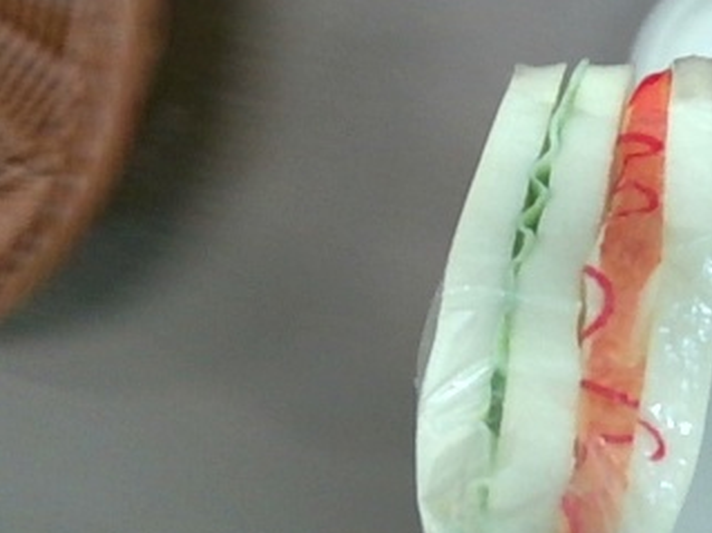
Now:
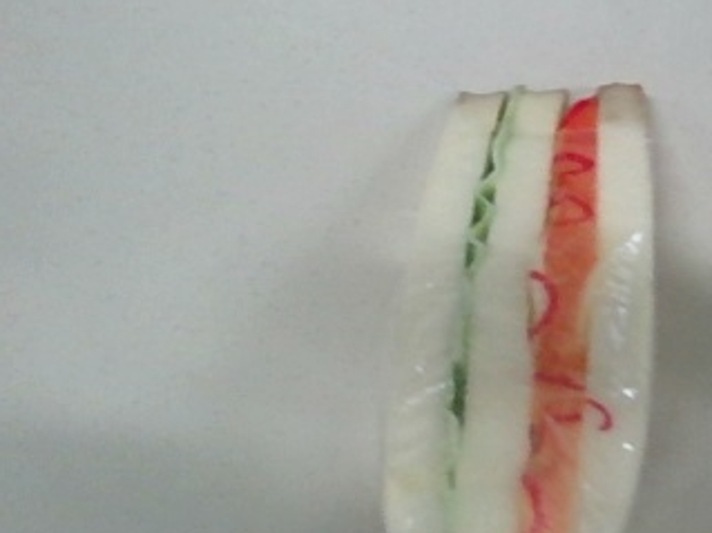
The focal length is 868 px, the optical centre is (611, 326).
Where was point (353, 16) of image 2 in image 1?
out of view
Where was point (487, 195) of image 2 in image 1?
moved
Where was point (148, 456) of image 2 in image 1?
out of view
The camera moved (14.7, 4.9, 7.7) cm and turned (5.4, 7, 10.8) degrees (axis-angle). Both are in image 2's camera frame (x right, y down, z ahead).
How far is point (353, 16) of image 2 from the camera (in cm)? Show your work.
Match in image 1: out of view, so can't triangulate
Estimated depth ≈ 20.8 cm
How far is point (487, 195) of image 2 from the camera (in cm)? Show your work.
Match in image 1: it moved, so can't triangulate
Estimated depth ≈ 18.9 cm
